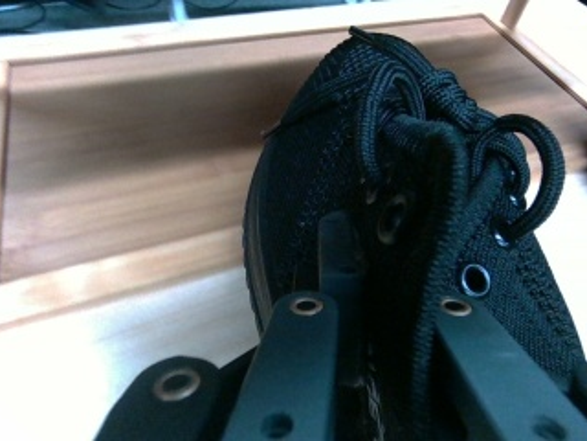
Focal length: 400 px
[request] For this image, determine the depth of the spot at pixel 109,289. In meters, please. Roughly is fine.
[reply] Estimated at 0.20 meters.
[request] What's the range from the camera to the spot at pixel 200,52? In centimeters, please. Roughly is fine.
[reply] Roughly 33 centimeters from the viewpoint.
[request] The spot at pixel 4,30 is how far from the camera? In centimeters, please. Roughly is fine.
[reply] That's 144 centimeters.
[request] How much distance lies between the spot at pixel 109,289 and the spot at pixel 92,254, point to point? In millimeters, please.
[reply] Roughly 26 millimeters in a straight line.
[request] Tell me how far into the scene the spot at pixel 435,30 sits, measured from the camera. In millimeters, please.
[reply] Roughly 379 millimeters.
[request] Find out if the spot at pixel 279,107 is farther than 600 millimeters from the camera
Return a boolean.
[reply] false
